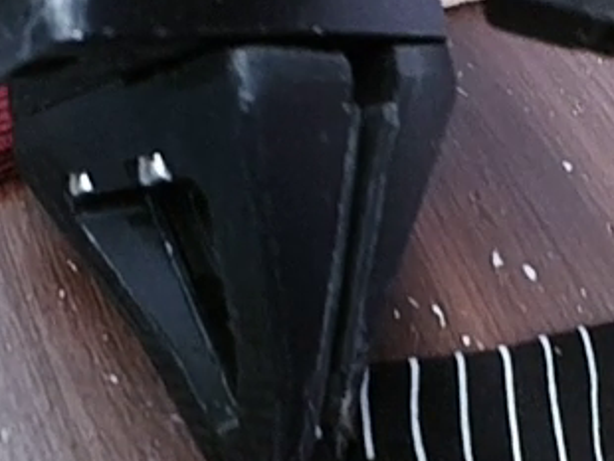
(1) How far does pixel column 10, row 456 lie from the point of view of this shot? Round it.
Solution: Depth: 12 cm.
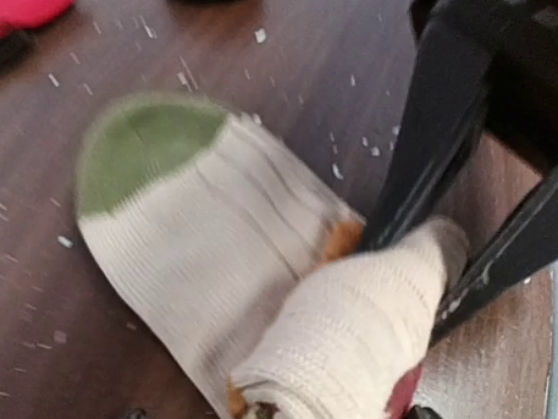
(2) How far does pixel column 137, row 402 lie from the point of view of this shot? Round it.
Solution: Depth: 12 cm.
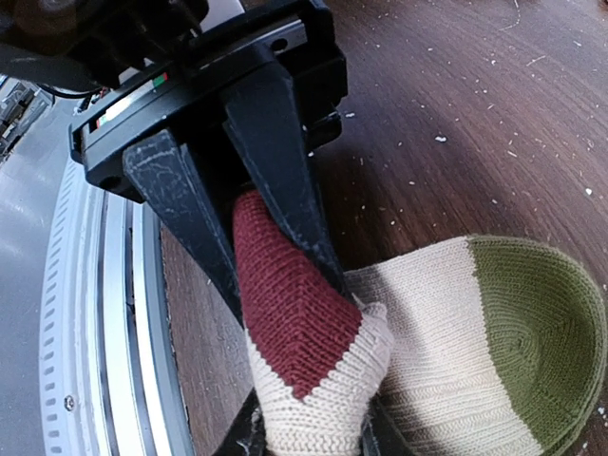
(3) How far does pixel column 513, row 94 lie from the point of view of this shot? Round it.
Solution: Depth: 13 cm.
